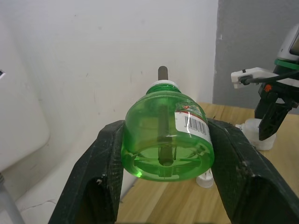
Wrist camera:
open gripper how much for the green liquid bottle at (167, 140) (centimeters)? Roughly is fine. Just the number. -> 4
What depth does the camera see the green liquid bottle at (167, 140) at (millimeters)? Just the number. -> 71
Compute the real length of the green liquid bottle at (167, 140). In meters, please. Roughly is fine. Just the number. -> 0.06
